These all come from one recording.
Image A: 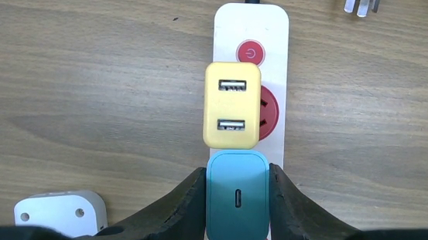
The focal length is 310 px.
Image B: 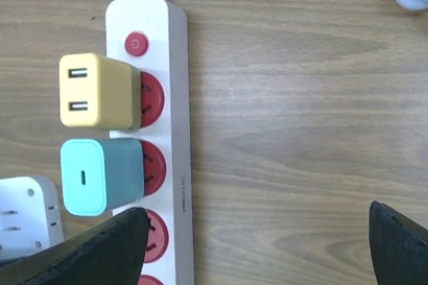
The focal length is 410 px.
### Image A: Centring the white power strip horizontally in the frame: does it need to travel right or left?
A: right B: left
A

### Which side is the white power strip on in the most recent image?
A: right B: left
B

